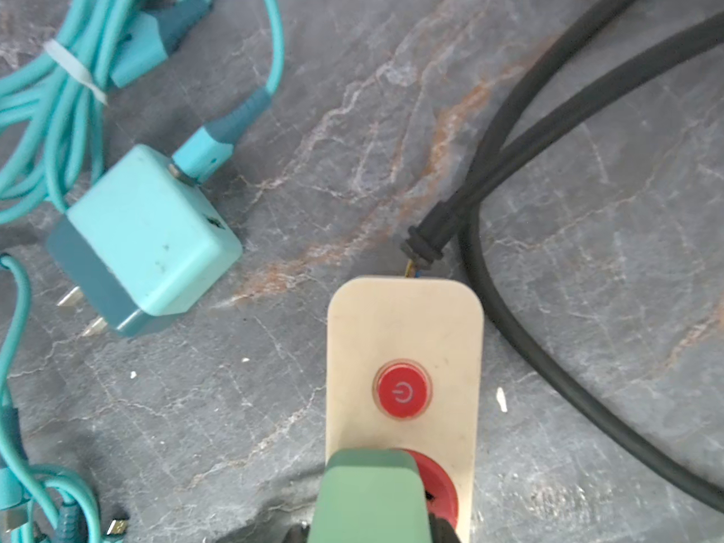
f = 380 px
how wide would u say the round red button is

2 cm.

the depth at the beige power strip?
A: 6 cm B: 11 cm C: 3 cm

B

